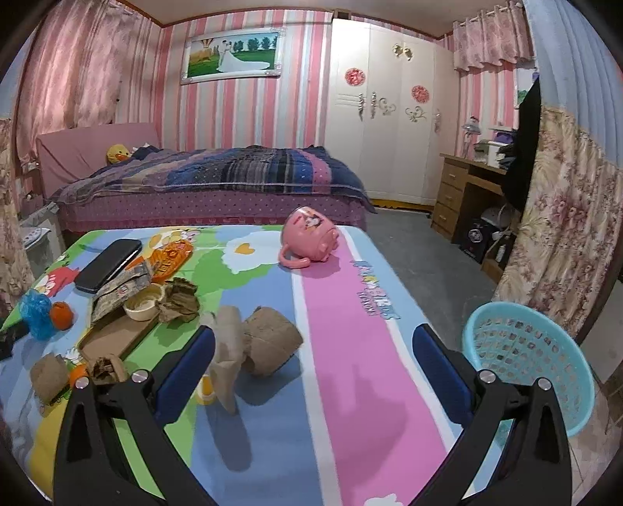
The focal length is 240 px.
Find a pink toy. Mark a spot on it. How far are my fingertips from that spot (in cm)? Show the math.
Where the fingertips would meet: at (314, 321), depth ≈ 12.9 cm
Pink toy: at (308, 234), depth ≈ 35.9 cm
Forward = object depth − fingertip depth = 35.9 − 12.9 = 23.0 cm
Right of the fingertips ≈ -0.7 cm
Down from the fingertips ≈ -6.8 cm
Total distance = √(forward² + right² + down²) = √(23.0² + (-0.7)² + (-6.8)²) = 24.0 cm
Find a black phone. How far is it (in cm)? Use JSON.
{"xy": [120, 253], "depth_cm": 33.1}
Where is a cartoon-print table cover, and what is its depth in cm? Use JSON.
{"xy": [349, 426], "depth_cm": 15.8}
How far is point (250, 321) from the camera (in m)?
0.210
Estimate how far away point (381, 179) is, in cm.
245.7
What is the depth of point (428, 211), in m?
2.610
